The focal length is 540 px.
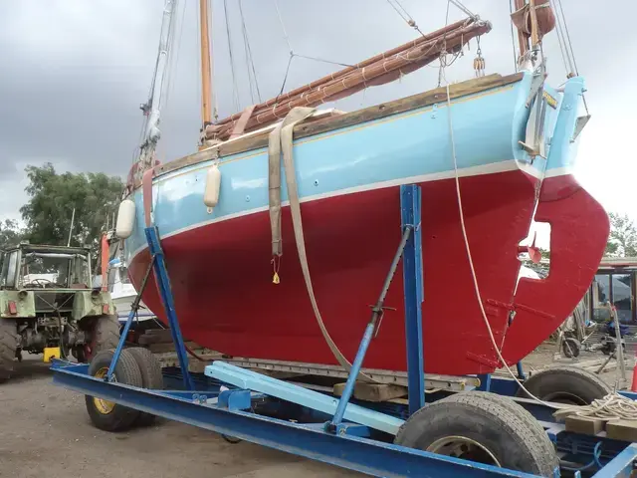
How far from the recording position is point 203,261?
14.4 feet

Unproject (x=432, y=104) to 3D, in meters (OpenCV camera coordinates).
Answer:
(0.69, -0.82, 3.27)

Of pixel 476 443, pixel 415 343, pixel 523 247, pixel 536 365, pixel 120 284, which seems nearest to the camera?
pixel 476 443

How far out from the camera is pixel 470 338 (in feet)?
11.2

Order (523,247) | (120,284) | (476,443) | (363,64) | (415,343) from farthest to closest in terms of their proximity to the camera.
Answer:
(120,284), (363,64), (523,247), (415,343), (476,443)

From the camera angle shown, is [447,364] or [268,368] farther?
[268,368]

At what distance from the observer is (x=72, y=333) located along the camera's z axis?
7.83 metres

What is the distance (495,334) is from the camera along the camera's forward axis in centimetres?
340

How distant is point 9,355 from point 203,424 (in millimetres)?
4867

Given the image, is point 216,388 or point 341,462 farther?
point 216,388

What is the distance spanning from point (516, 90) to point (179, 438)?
3.82 m

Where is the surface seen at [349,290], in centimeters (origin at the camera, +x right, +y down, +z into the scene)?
(22, 36, 375)

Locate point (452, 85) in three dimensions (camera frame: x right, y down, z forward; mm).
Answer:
(801, -920, 3221)

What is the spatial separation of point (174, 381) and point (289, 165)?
115 inches

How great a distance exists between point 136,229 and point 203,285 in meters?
1.06

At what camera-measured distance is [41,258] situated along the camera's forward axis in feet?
28.0

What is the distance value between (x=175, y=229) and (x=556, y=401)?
321 centimetres

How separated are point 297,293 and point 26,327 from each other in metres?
5.56

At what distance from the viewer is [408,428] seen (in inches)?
106

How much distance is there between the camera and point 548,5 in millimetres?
3453

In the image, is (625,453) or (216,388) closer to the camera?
(625,453)

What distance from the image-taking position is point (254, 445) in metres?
4.47

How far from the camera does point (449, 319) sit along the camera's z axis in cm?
345
